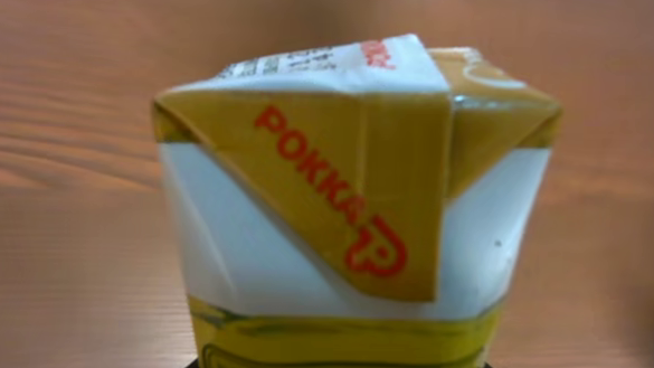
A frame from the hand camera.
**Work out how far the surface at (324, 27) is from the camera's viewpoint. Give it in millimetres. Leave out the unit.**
306

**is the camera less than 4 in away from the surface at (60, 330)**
no

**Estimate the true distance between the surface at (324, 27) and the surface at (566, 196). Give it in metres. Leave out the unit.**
0.267

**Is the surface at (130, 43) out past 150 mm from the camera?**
yes

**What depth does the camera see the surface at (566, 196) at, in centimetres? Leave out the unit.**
33.0

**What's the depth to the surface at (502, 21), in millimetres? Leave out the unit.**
335

